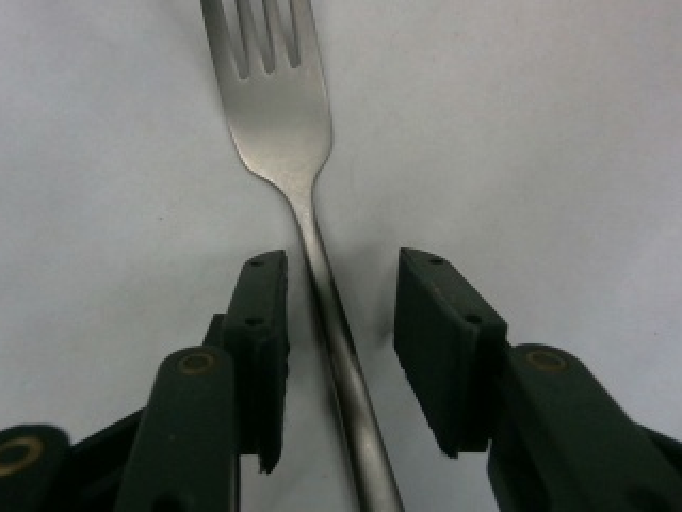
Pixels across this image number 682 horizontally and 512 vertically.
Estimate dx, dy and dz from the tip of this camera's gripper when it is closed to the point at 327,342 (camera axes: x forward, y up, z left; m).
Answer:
(-0.004, -0.013, 0.004)

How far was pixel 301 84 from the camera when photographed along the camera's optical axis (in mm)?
107

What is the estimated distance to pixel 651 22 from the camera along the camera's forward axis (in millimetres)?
122

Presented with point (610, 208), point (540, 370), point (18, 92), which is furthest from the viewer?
point (610, 208)

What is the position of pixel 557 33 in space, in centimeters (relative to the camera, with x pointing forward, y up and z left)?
(11.8, 5.5, -5.3)

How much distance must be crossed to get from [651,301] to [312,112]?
10.0 cm

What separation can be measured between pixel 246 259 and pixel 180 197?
0.068 feet

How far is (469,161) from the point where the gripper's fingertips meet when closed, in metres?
0.044

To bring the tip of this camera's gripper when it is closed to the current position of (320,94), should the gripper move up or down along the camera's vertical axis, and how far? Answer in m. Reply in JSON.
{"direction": "up", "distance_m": 0.045}

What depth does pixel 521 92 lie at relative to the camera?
117 mm

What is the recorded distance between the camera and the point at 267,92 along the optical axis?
0.106 m

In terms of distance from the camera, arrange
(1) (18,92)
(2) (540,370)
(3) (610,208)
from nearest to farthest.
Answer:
1. (2) (540,370)
2. (1) (18,92)
3. (3) (610,208)

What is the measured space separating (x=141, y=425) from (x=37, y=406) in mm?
69

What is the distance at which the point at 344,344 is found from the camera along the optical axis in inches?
4.34

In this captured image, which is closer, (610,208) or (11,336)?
(11,336)

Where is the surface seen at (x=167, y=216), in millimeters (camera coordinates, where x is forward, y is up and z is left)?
(104, 9, 40)

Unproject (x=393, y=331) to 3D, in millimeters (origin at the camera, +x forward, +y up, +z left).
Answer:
(115, -19, -13)

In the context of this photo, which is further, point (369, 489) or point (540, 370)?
point (369, 489)

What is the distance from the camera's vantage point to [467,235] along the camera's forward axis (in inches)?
4.60

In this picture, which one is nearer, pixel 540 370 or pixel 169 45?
pixel 540 370

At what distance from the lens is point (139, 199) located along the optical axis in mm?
103

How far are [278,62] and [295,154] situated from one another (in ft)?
0.070

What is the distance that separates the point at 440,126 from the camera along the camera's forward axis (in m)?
0.114

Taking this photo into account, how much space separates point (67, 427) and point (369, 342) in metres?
0.074

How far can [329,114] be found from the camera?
0.109m

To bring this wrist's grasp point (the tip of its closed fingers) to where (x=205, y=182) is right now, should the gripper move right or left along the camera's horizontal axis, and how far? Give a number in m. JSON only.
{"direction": "left", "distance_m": 0.032}

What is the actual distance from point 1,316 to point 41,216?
0.025 m
